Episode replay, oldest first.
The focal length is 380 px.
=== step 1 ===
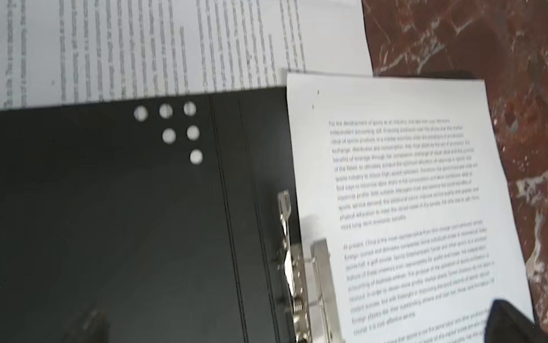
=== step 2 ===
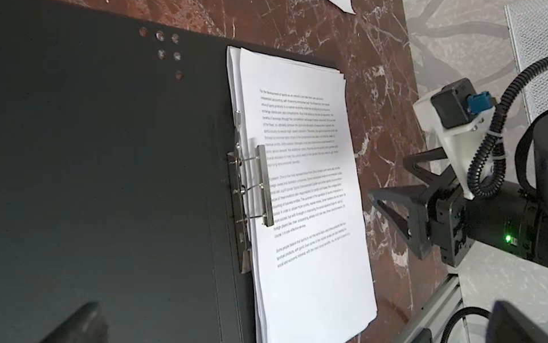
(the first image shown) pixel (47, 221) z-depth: 22.0 cm
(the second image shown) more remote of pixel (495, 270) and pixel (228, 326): pixel (495, 270)
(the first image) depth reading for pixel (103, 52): 23.5 cm
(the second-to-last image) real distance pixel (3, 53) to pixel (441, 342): 34.1 cm
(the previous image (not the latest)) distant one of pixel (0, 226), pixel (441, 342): pixel (441, 342)
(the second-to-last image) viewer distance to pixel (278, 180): 26.9 cm
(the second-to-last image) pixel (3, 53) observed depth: 21.7 cm
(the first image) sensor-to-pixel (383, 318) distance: 28.6 cm
